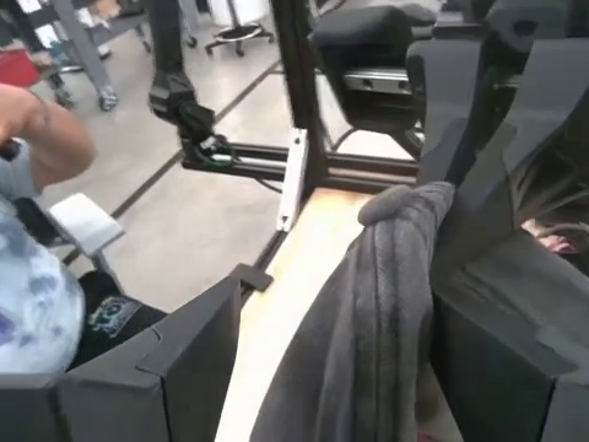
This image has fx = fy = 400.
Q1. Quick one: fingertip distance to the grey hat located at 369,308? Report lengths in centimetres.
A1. About 1.8 centimetres

